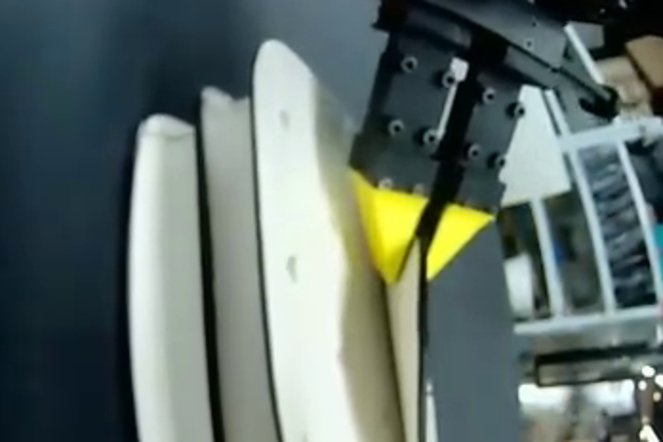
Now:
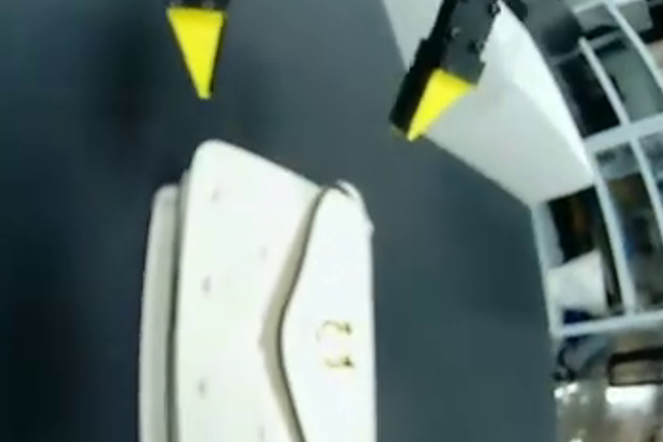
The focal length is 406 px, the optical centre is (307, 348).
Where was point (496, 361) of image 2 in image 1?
[477, 367]
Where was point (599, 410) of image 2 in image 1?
[516, 408]
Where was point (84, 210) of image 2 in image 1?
[47, 135]
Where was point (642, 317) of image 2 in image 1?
[570, 321]
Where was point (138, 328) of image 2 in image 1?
[121, 329]
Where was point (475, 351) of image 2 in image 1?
[463, 357]
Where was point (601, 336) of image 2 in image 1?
[525, 338]
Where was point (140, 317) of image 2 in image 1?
[124, 310]
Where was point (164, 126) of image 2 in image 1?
[167, 45]
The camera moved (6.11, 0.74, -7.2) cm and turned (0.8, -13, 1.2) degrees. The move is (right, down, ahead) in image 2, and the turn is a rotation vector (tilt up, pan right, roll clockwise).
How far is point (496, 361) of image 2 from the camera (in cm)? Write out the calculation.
In image 1: (477, 367)
Lens distortion: too large to triangulate
Depth by eye ≈ 45.4 cm
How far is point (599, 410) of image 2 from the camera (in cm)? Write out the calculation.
In image 1: (516, 408)
Lens distortion: too large to triangulate
Depth by eye ≈ 310.4 cm
